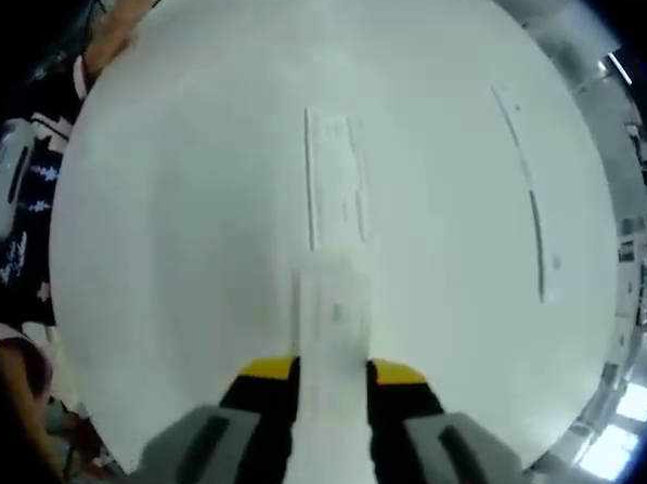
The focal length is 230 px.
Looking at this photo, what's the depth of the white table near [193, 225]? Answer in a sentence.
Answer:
I'd estimate 13.4 centimeters.
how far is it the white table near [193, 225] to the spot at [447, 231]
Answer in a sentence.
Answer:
I'd say 17.7 centimeters.
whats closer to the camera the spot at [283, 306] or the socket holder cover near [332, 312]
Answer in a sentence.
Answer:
The socket holder cover near [332, 312] is nearer the lens.
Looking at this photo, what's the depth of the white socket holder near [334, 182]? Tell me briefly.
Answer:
About 14.5 centimeters from the camera.
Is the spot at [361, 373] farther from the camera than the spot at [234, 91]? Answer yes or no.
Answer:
No
